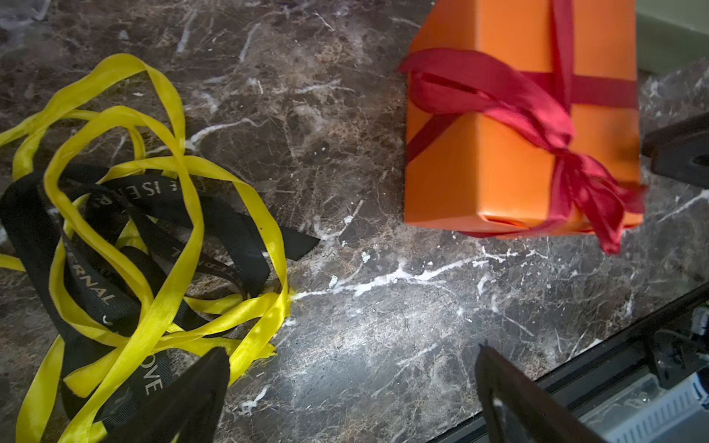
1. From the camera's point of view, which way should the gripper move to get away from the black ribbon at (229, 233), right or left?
right
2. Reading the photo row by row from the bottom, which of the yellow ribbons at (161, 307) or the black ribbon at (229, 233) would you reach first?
the yellow ribbons
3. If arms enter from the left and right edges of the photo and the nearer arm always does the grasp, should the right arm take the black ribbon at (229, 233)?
no
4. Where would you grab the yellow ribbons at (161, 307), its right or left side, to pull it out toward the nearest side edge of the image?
left
